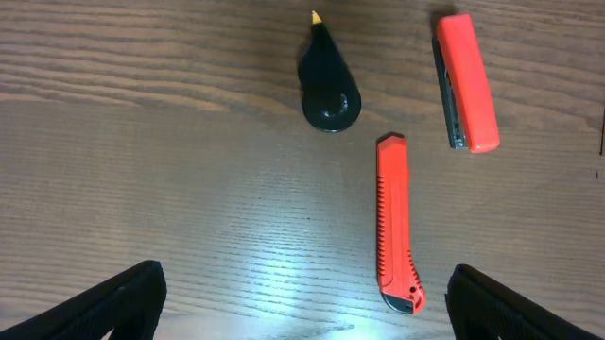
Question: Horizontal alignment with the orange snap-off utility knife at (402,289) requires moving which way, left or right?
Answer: right

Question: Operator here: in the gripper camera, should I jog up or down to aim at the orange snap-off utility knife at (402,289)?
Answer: down

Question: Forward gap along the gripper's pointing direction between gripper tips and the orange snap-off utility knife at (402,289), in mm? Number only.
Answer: 113

